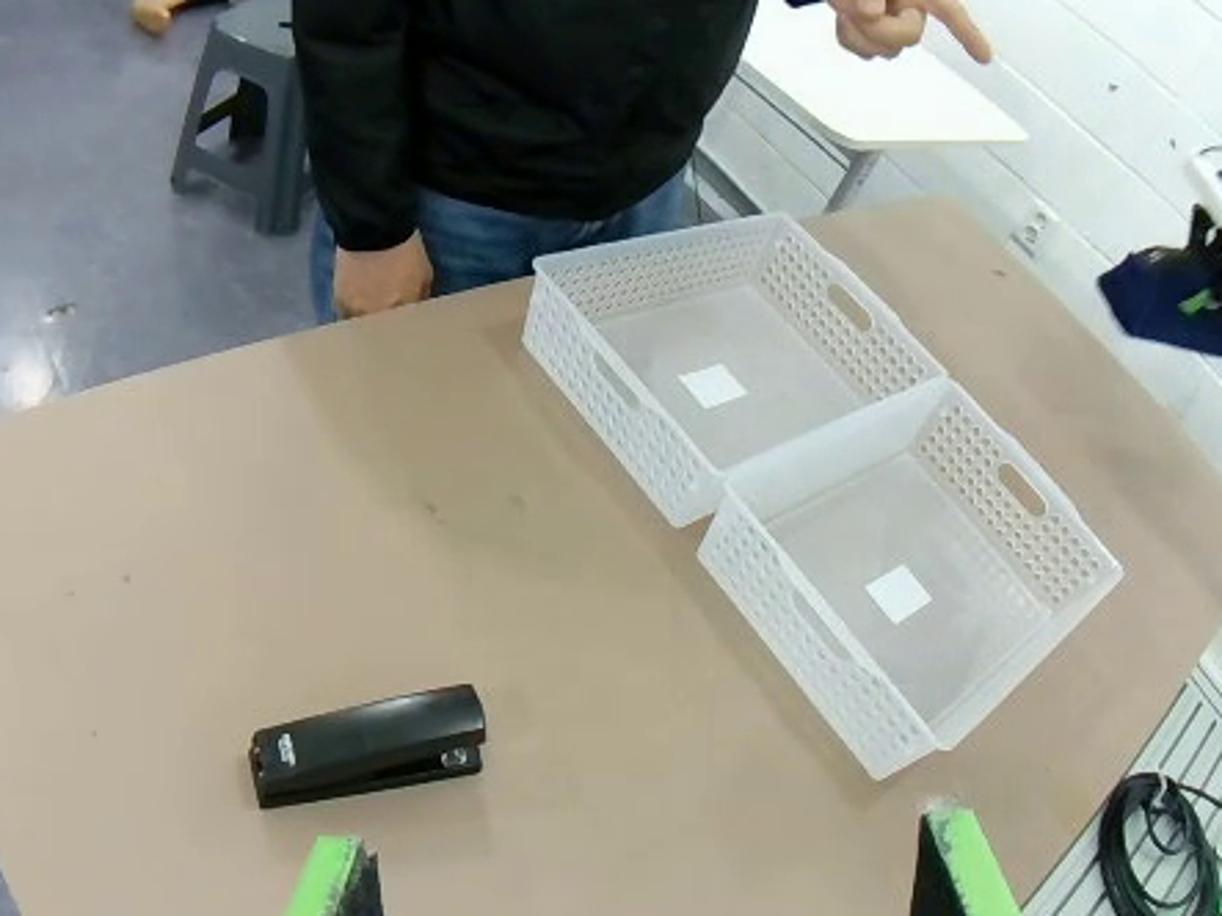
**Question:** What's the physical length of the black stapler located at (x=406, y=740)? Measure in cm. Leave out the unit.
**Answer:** 11.4

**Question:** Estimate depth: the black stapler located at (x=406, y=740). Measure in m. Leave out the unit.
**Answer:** 0.469

